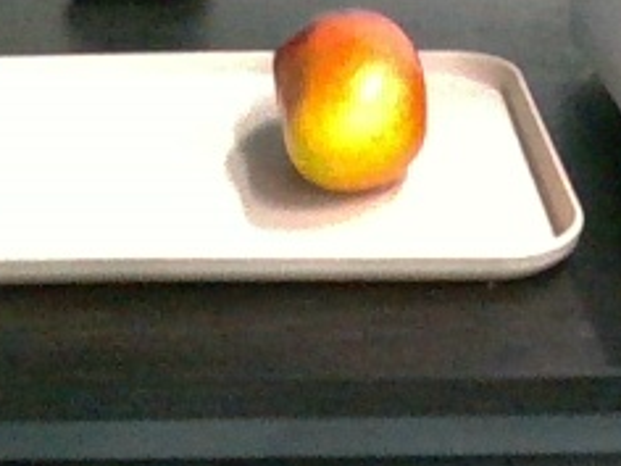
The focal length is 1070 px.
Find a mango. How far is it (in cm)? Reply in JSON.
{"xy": [353, 96], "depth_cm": 39.3}
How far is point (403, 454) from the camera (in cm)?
32.9
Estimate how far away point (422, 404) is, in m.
0.320
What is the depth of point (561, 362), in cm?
32.4
